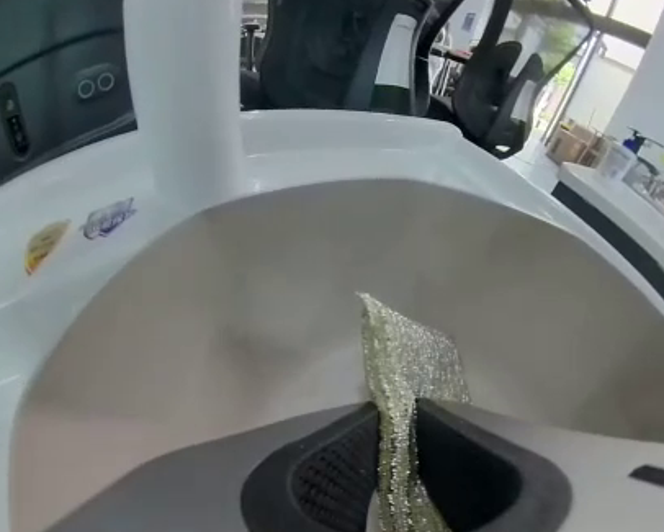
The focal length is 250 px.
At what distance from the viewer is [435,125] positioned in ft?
0.802

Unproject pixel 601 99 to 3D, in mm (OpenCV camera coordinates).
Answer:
(4099, -2985, 2083)

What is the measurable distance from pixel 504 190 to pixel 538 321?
0.397 feet

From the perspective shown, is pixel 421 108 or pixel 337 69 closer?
pixel 337 69

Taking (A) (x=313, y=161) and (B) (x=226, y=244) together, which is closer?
(B) (x=226, y=244)

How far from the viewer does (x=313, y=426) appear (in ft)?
0.262

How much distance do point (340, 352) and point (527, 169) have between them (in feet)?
10.522

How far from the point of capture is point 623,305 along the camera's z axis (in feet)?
0.253

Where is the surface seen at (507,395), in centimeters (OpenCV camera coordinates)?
(11.7, 9.0, 12.7)

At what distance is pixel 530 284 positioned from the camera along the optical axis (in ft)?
0.405

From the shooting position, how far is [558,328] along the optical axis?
11.1 centimetres

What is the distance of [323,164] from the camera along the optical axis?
0.173 m

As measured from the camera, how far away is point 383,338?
0.105 m

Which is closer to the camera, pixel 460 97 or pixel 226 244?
pixel 226 244

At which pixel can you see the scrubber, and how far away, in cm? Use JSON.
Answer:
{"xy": [408, 351], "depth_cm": 10.1}

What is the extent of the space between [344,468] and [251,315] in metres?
0.094

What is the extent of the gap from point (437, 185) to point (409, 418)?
5.28 inches

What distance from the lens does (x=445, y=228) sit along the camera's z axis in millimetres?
146
